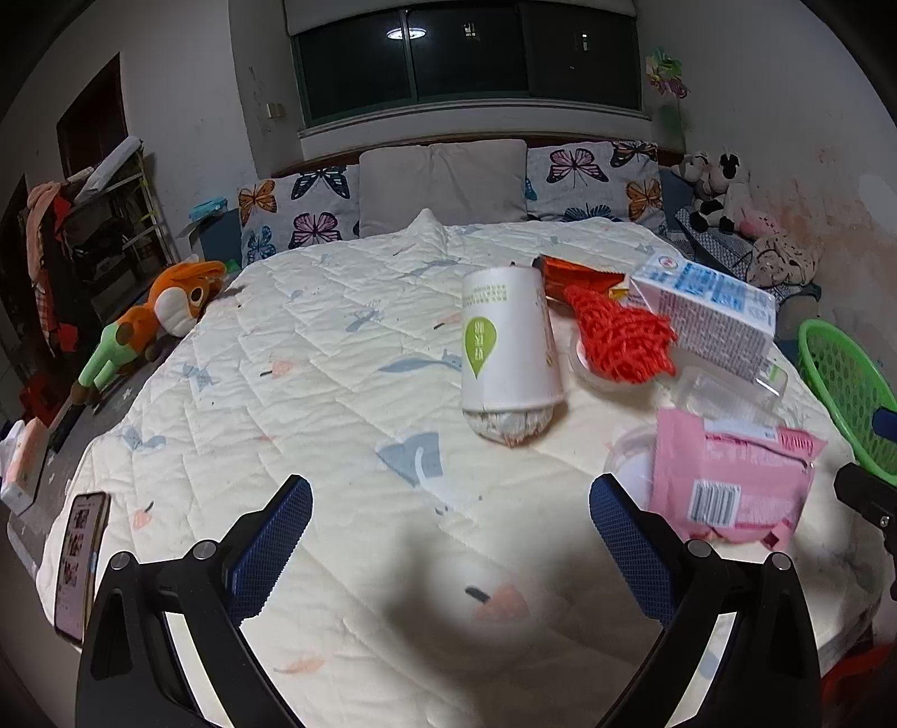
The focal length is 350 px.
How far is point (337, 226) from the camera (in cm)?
109.3
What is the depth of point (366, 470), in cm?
22.1
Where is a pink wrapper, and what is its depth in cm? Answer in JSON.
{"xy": [736, 481], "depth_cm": 13.0}
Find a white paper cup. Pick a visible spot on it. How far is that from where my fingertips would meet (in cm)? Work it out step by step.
Where the fingertips would meet: at (446, 471), depth ≈ 13.1 cm
White paper cup: at (509, 372), depth ≈ 19.1 cm
Ahead = object depth − fingertip depth = 19.1 − 13.1 = 6.0 cm
Right of the fingertips ≈ 3.5 cm
Down from the fingertips ≈ -4.0 cm
Distance = √(ahead² + right² + down²) = √(6.0² + 3.5² + (-4.0)²) = 8.0 cm
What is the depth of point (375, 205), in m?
1.062
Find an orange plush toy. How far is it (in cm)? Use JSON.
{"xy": [182, 292], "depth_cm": 39.3}
